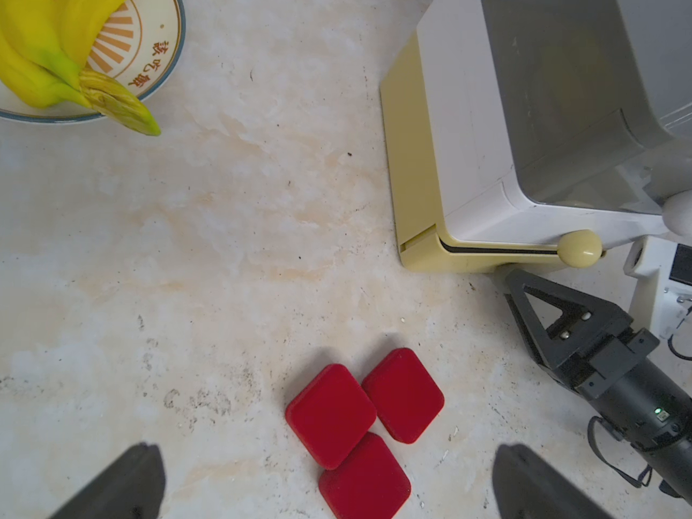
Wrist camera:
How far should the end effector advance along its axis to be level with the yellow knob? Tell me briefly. 183 mm along the approach axis.
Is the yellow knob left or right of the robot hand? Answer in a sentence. It's right for the yellow knob.
